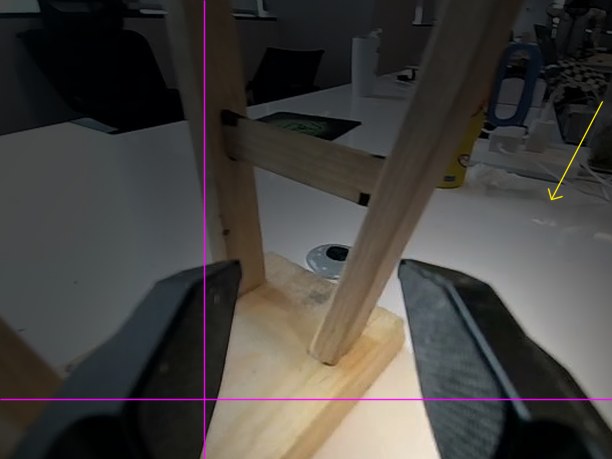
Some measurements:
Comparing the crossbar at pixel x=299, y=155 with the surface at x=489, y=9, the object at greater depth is the crossbar at pixel x=299, y=155.
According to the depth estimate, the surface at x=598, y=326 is 26.2 cm from the camera.
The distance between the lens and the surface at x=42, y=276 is 31.1 cm.
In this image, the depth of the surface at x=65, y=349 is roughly 23.7 cm.
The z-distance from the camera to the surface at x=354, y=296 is 15.8 cm.
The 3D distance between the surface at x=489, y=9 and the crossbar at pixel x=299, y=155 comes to 10.0 cm.
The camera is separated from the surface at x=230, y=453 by 15.3 cm.
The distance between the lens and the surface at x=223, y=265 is 9.0 cm.
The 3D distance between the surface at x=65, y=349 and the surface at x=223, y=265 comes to 21.9 cm.
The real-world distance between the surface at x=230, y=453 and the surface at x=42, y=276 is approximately 26.1 cm.
